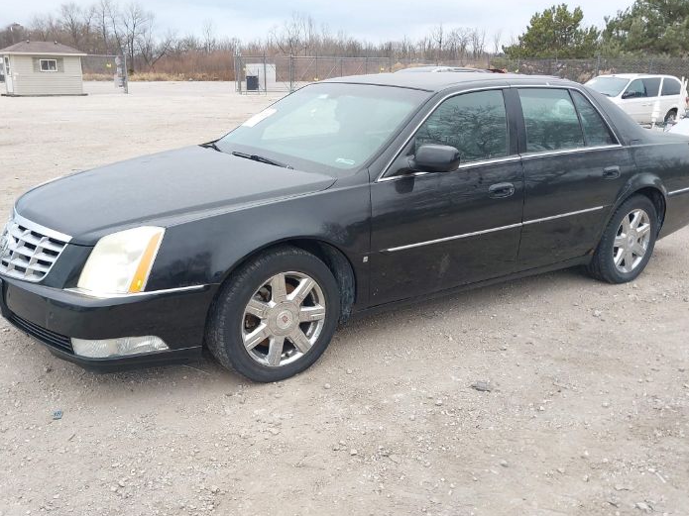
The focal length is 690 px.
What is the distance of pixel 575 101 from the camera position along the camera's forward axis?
5156 mm

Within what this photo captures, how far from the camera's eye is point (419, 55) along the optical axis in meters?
62.6

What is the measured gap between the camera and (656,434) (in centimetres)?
341

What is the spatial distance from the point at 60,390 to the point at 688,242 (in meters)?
6.21

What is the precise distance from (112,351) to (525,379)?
227cm

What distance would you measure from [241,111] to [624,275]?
20833 millimetres

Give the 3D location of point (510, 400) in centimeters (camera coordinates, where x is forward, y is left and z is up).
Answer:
(371, -89, -77)

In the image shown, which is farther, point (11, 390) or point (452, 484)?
point (11, 390)

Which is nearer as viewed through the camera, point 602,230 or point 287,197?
point 287,197

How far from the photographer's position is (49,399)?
11.7 feet

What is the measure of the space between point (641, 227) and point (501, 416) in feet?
9.29

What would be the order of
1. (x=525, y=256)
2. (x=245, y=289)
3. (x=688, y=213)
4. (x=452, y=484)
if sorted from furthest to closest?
(x=688, y=213) → (x=525, y=256) → (x=245, y=289) → (x=452, y=484)

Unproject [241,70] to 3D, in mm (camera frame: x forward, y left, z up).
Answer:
(40408, 6093, 11070)

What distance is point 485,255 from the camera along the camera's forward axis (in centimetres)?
457

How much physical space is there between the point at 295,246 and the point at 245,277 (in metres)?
0.39

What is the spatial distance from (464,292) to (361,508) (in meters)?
2.49

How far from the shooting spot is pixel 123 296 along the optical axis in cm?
325

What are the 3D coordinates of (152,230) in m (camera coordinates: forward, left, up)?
(3.35, 0.94, 0.14)

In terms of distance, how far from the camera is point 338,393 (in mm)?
3719

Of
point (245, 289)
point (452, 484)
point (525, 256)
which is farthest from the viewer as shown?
point (525, 256)

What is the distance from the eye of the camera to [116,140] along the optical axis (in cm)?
1445

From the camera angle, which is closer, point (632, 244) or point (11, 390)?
point (11, 390)

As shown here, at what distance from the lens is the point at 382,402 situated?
3.64 metres
